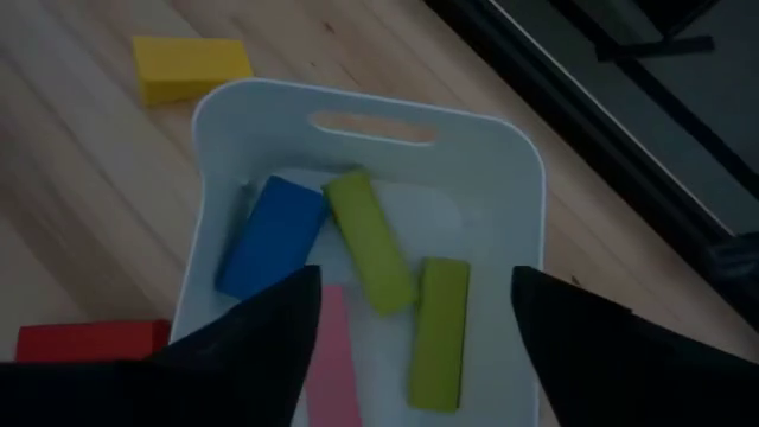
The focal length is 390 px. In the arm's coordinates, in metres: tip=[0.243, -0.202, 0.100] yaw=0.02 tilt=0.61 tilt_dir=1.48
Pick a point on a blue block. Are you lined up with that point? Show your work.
Blue block: at (267, 255)
Where the gripper would land, going straight down: (388, 295)
Gap right in the picture ≈ -0.060 m
Gap up in the picture ≈ 0.017 m
Picture right, in the arm's axes = (cos(yaw), sin(yaw)) = (cos(0.02), sin(0.02)) = (1.000, 0.020)
Picture up, in the arm's axes = (-sin(yaw), cos(yaw)) = (-0.020, 1.000)
Move = gap right × picture right + gap up × picture up = -0.060 × (1.000, 0.020) + 0.017 × (-0.020, 1.000) = (-0.060, 0.016) m
New position = tip + move = (0.243, -0.202) + (-0.060, 0.016) = (0.183, -0.186) m
Distance to move = √((-0.060)² + 0.016²) = 0.062 m
Lined up (within 0.02 m)? 0.062 ≥ 0.02, so no
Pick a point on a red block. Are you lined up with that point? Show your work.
Red block: at (103, 342)
Where the gripper would land, going straight down: (388, 295)
Gap right in the picture ≈ -0.137 m
Gap up in the picture ≈ -0.024 m
Picture right, in the arm's axes = (cos(yaw), sin(yaw)) = (cos(0.02), sin(0.02)) = (1.000, 0.020)
Picture up, in the arm's axes = (-sin(yaw), cos(yaw)) = (-0.020, 1.000)
Move = gap right × picture right + gap up × picture up = -0.137 × (1.000, 0.020) + (-0.024) × (-0.020, 1.000) = (-0.137, -0.027) m
New position = tip + move = (0.243, -0.202) + (-0.137, -0.027) = (0.106, -0.229) m
Distance to move = √((-0.137)² + (-0.027)²) = 0.140 m
Lined up (within 0.02 m)? 0.140 ≥ 0.02, so no
